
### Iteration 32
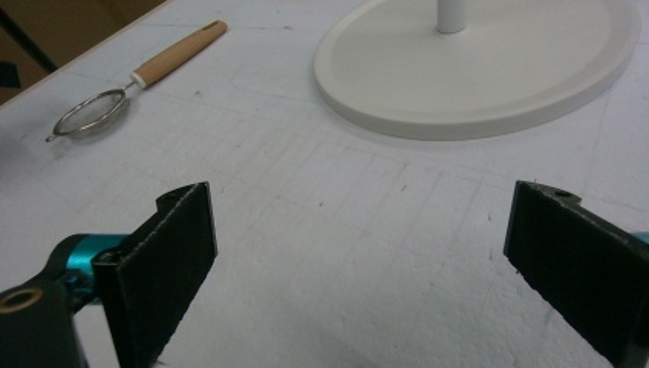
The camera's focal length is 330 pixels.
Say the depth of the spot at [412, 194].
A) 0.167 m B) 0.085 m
A
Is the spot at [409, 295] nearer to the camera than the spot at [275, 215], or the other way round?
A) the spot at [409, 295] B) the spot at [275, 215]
A
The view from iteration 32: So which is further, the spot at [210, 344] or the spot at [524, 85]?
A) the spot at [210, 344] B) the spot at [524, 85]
B

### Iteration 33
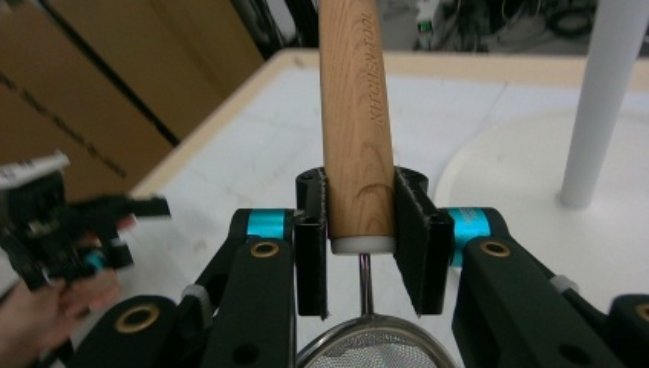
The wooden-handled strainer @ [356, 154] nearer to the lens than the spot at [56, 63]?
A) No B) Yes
B
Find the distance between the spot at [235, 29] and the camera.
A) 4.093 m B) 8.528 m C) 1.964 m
C
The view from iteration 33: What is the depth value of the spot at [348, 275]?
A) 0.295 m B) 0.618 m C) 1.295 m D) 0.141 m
A
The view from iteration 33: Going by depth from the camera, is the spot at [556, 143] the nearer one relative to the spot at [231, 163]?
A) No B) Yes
B
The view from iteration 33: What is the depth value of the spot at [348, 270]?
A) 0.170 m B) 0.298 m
B
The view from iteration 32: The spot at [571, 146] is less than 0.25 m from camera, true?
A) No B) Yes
B
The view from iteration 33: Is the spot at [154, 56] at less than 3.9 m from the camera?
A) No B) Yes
B
